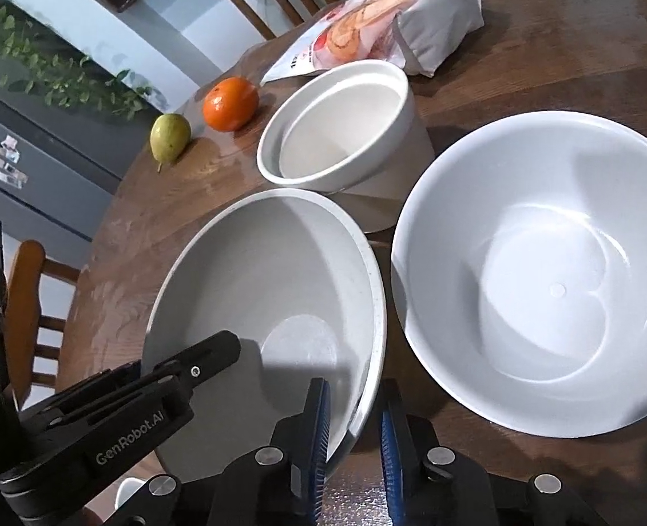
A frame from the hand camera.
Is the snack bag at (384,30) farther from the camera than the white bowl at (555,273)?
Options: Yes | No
Yes
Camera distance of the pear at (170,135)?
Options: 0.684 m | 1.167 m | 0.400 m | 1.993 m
0.400 m
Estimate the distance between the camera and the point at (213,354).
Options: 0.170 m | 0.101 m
0.170 m
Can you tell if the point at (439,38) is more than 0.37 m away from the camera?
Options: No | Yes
No
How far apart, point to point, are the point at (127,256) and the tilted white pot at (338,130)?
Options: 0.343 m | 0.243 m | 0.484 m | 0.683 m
0.343 m
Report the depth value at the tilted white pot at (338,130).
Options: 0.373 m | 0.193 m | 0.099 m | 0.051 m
0.193 m
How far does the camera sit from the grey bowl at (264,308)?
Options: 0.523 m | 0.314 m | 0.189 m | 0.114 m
0.189 m
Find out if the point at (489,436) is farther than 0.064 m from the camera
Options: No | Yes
Yes
